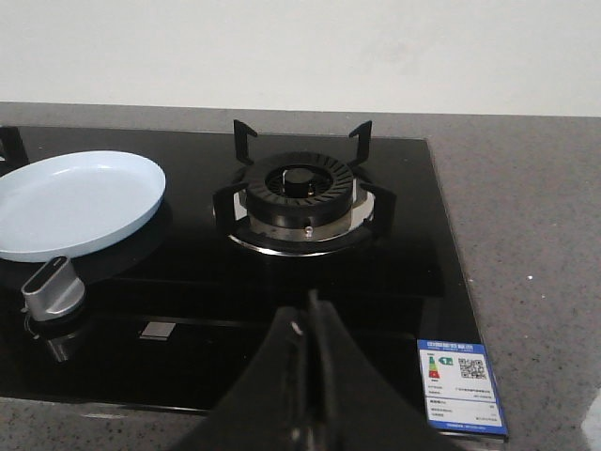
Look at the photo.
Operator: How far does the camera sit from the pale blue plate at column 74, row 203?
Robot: roughly 0.483 m
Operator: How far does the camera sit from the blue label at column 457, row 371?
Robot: roughly 0.311 m
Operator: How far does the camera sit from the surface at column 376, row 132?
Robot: roughly 0.643 m
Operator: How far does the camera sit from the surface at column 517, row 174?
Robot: roughly 0.543 m
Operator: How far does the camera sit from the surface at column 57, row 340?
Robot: roughly 0.338 m
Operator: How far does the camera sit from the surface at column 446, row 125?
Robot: roughly 0.658 m
